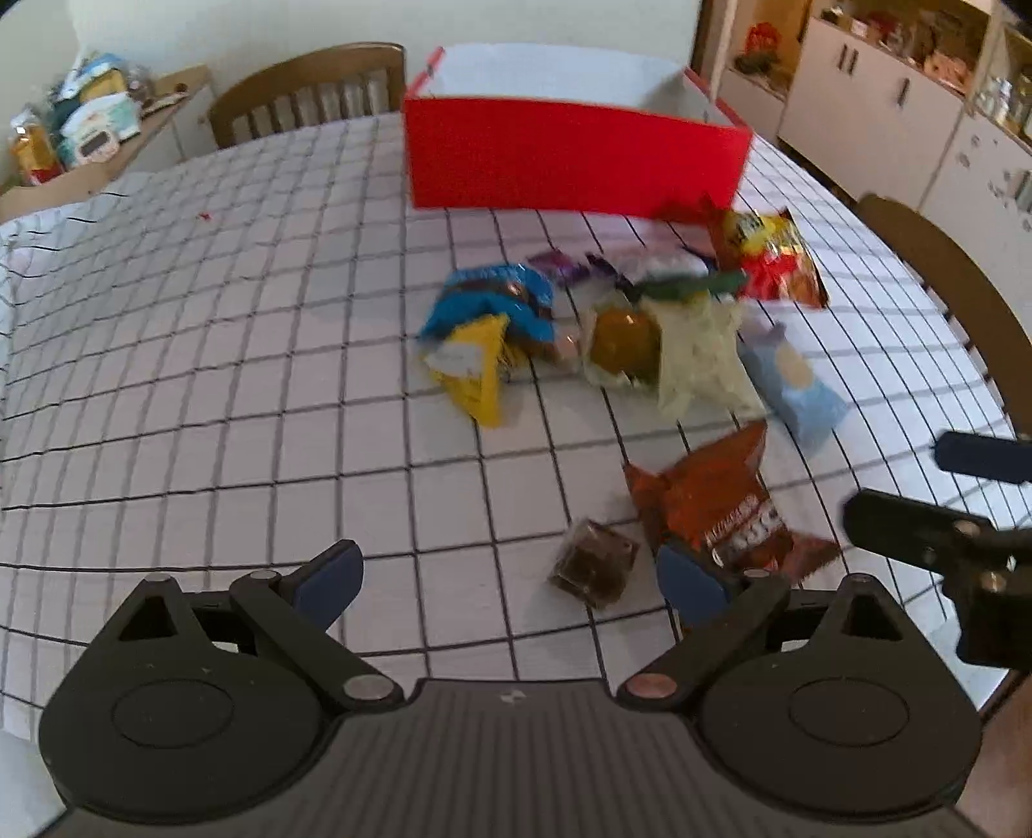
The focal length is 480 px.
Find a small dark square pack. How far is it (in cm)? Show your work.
Location: (594, 561)
Edge pixels: (579, 599), (610, 525)
Apparent size = √((610 − 579)² + (599 − 525)²) = 80 px
Real size ≈ 3.5 cm
Distance from the camera = focal length × real size / apparent size = 480 × 3.5 / 80 = 21.0 cm
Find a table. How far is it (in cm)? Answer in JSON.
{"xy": [248, 290], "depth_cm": 32.3}
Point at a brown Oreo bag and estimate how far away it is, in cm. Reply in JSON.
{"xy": [716, 508], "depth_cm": 18.7}
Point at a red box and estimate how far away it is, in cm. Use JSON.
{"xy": [573, 158], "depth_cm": 32.9}
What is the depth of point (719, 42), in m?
2.020
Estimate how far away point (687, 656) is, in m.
0.065
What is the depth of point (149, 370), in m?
0.279
